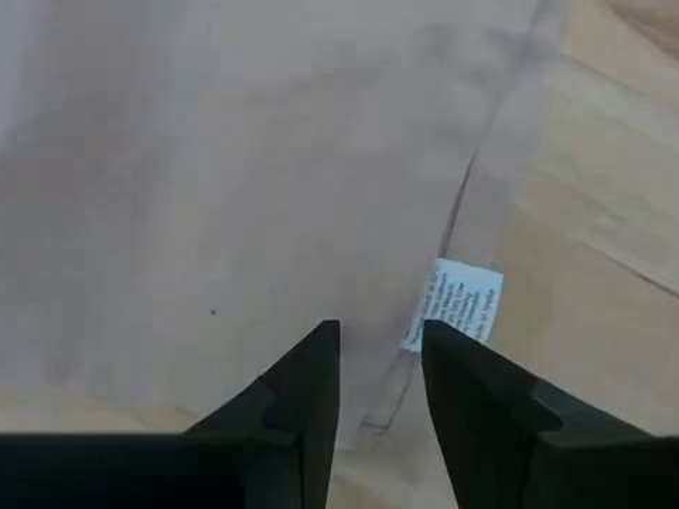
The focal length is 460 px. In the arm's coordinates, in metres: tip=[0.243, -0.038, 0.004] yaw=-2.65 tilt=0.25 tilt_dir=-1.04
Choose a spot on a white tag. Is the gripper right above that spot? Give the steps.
White tag: pixel (454, 304)
Going straight down, the gripper lands at: (374, 320)
Offset right in the image ≈ 0.022 m
Offset up in the image ≈ 0.004 m
Image right, in the arm's axes = (cos(yaw), sin(yaw)) = (cos(-2.65), sin(-2.65)) = (-0.882, -0.472)
Image up, in the arm's axes = (-sin(yaw), cos(yaw)) = (0.472, -0.882)
Move = offset right * image right + offset up * image up = 0.022 * (-0.882, -0.472) + 0.004 * (0.472, -0.882) = (-0.018, -0.014) m
Goal = tip + move = (0.243, -0.038) + (-0.018, -0.014) = (0.225, -0.052) m
Distance to move = sqrt((-0.018)^2 + (-0.014)^2) = 0.023 m
Lined up (within 0.02 m)? 0.023 >= 0.02, so no
